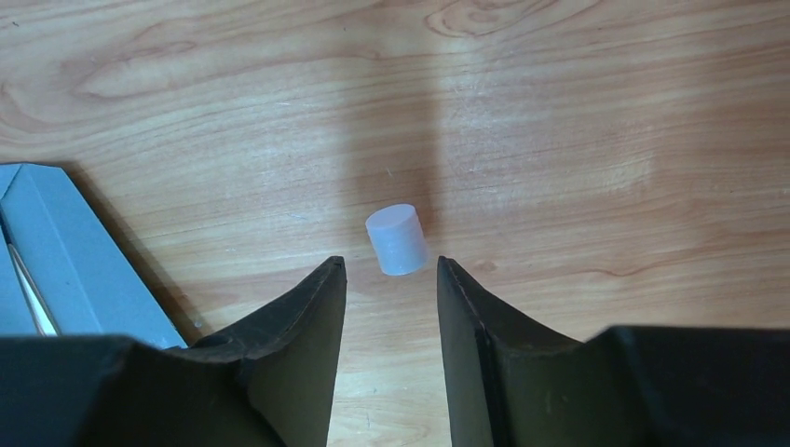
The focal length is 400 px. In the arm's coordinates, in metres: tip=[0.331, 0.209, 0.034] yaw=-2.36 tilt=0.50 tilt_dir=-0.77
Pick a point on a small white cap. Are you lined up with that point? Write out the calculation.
Small white cap: at (393, 227)
Spot straight below the gripper: (375, 265)
Gap right in the image ≈ 0.007 m
Gap up in the image ≈ 0.017 m
Image right, in the arm's axes = (cos(yaw), sin(yaw)) = (cos(-2.36), sin(-2.36)) = (-0.710, -0.704)
Image up, in the arm's axes = (-sin(yaw), cos(yaw)) = (0.704, -0.710)
Move = gap right × image right + gap up × image up = 0.007 × (-0.710, -0.704) + 0.017 × (0.704, -0.710) = (0.007, -0.017) m
Goal = tip + move = (0.331, 0.209) + (0.007, -0.017) = (0.338, 0.192) m
Distance to move = √(0.007² + (-0.017)²) = 0.018 m
Lined up (within 0.02 m)? 0.018 < 0.02, so yes
